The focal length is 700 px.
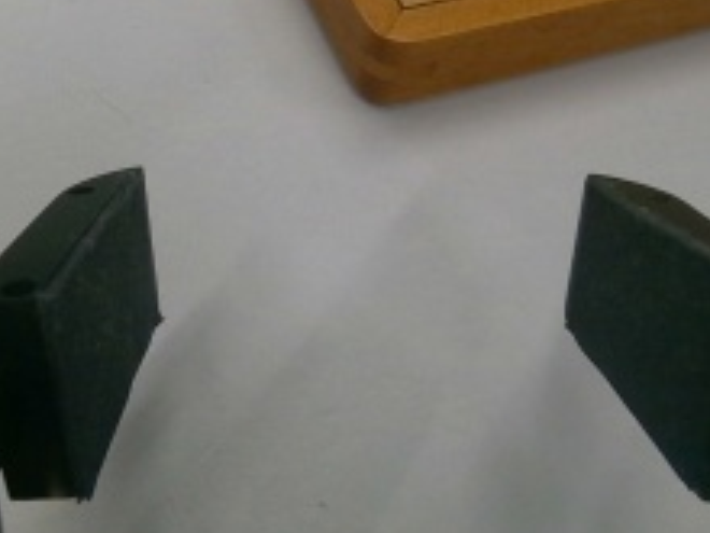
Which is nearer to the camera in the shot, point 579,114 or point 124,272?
point 124,272

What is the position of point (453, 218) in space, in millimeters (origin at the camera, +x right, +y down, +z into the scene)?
(19, -10, 142)

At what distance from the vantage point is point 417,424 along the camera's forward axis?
4.78 inches

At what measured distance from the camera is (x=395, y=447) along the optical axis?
0.391 ft

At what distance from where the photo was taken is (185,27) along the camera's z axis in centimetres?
15.6

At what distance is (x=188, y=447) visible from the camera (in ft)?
0.38

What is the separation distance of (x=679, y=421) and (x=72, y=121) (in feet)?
0.40

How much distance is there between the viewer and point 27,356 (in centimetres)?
7.1

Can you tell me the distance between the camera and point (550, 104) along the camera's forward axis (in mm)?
160

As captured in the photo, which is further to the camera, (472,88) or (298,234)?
(472,88)

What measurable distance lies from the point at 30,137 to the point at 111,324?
0.07m

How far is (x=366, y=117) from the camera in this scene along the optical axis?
151 millimetres

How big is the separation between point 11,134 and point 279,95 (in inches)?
2.20

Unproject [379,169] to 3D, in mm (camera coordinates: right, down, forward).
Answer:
(5, -20, 145)

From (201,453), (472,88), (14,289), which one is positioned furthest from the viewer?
(472,88)

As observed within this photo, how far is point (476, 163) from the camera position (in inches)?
5.88

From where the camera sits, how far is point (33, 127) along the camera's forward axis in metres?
0.14

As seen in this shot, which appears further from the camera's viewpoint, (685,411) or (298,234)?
(298,234)

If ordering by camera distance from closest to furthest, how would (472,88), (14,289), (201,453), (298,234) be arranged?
(14,289)
(201,453)
(298,234)
(472,88)

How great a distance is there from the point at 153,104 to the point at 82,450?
8.8 centimetres

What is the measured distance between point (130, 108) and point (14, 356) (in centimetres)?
8.5

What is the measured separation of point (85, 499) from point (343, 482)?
4.8 centimetres

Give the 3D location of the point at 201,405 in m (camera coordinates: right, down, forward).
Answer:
(-0.026, 0.023, 0.118)
